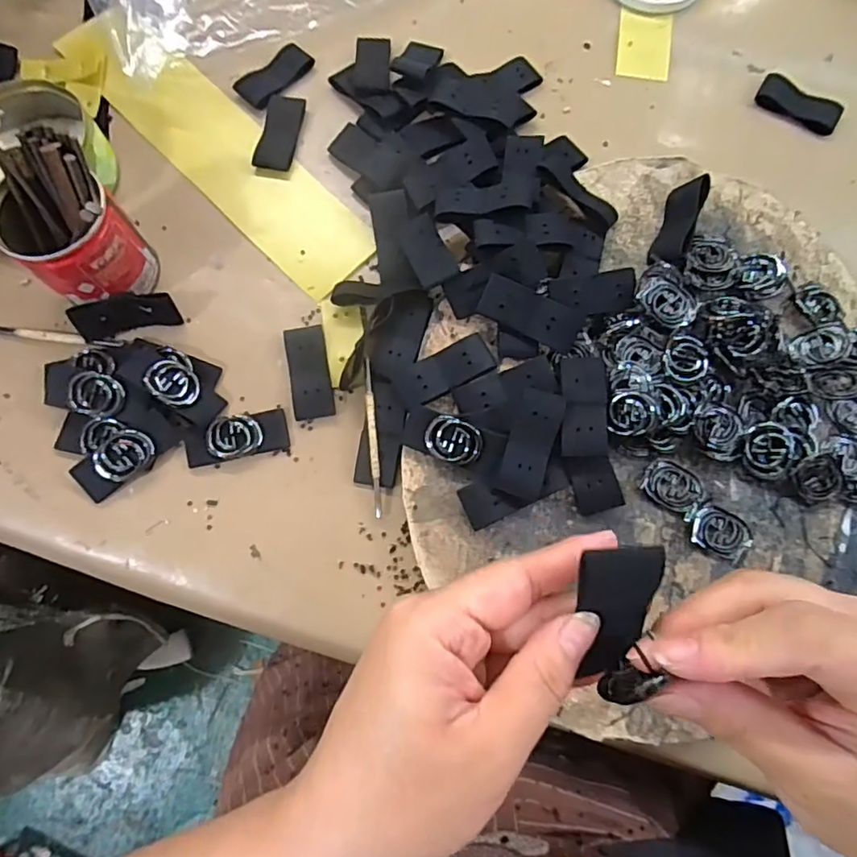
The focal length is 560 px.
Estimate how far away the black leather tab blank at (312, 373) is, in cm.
35.5
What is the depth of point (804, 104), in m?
0.411
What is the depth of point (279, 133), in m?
0.396
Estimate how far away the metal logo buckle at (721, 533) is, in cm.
31.9
